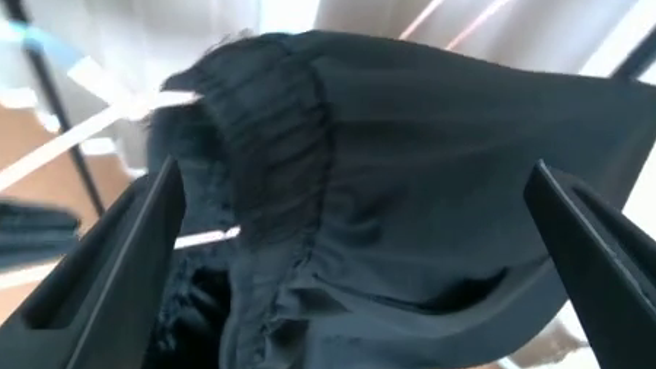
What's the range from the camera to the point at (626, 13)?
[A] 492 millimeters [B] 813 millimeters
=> A
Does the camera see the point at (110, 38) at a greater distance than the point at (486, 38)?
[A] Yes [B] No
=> A
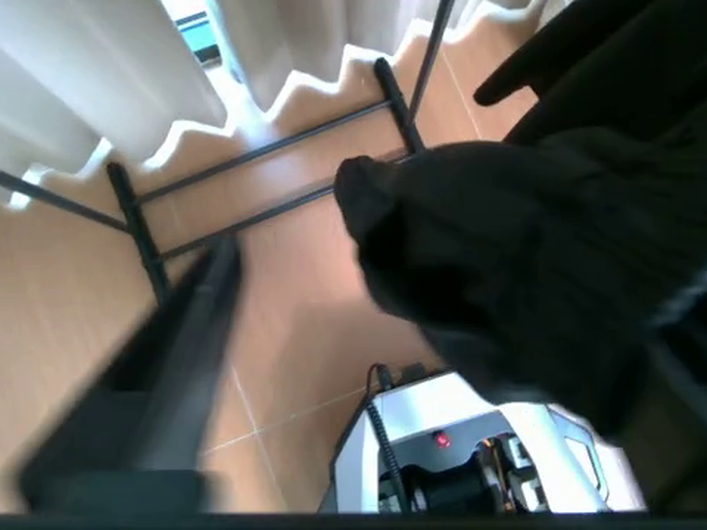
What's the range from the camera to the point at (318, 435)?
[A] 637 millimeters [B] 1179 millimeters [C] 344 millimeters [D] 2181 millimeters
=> B
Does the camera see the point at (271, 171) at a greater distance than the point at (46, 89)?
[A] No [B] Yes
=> B
